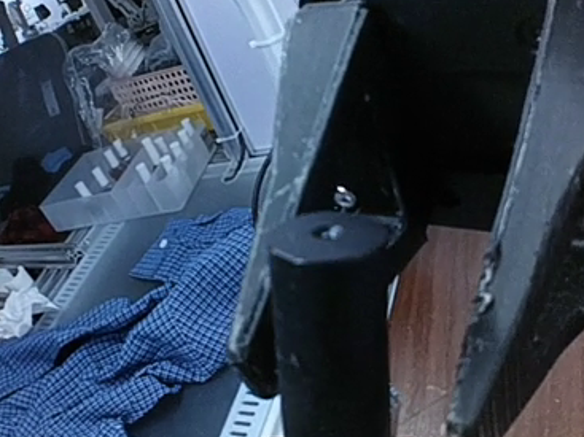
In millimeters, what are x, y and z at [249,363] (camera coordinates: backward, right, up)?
(-84, -7, -23)

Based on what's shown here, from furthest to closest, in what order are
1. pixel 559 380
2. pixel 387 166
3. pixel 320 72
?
pixel 559 380
pixel 387 166
pixel 320 72

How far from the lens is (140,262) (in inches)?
27.85

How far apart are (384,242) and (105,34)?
3.315 ft

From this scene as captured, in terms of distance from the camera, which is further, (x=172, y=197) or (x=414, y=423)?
(x=172, y=197)

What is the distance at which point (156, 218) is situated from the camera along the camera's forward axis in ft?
2.623

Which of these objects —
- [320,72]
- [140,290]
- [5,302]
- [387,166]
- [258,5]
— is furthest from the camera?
[5,302]

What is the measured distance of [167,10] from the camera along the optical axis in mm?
704

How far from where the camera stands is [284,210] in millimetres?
91

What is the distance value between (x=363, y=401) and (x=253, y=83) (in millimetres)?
726

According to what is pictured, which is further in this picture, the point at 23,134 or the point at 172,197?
the point at 23,134

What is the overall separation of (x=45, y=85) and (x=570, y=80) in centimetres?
144.9

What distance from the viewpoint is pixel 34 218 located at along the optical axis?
1.226m

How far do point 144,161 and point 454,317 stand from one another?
55.7cm

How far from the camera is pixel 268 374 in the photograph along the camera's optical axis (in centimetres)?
8.6

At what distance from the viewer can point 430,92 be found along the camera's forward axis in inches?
4.70

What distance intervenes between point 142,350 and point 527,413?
367mm

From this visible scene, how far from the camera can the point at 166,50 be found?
0.898 meters

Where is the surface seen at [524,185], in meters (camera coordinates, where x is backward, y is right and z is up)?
(-0.071, 0.032, 0.004)

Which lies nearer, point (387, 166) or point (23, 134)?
point (387, 166)

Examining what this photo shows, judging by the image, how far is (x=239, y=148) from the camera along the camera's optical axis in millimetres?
825

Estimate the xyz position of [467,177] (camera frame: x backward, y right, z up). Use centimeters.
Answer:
(-13.1, 4.4, 1.0)

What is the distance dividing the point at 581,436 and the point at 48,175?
1336 mm
